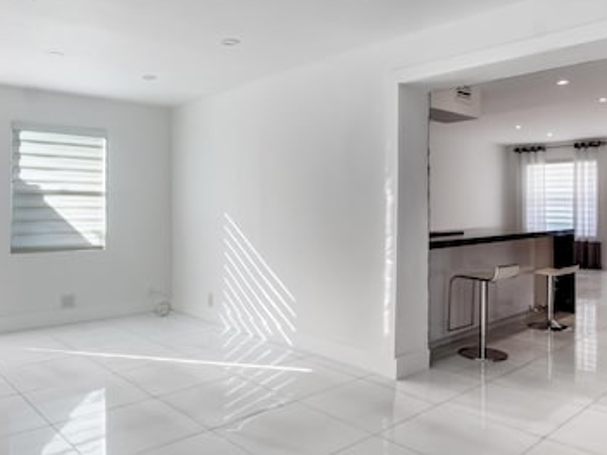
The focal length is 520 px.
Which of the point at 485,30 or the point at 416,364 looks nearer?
the point at 485,30

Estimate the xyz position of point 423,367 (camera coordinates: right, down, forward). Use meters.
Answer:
(0.92, 1.08, 4.07)

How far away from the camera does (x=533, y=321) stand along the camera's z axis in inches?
224

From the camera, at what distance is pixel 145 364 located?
13.7 ft

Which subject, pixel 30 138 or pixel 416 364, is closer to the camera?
pixel 416 364

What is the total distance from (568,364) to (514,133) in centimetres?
591

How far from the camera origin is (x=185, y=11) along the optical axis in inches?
126

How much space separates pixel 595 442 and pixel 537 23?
236 centimetres

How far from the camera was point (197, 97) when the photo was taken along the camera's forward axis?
569 cm

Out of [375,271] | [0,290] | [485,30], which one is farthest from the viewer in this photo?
[0,290]

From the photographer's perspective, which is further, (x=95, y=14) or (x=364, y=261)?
(x=364, y=261)

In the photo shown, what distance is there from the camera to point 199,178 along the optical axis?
19.1 ft

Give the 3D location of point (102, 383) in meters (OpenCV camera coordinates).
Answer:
(-1.43, 1.11, 3.75)

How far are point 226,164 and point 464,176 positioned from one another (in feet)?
19.0

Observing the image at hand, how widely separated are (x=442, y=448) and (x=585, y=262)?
342 inches

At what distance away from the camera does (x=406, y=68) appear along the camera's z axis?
3693 millimetres

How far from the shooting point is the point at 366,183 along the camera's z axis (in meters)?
4.04

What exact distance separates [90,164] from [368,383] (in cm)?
388

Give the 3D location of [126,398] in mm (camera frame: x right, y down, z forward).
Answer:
(-1158, 1117, 3450)

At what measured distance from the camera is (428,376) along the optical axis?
3938mm

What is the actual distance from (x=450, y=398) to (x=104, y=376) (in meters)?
2.48

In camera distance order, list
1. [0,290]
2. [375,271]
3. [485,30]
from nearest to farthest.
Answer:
[485,30], [375,271], [0,290]

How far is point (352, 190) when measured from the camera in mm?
4155
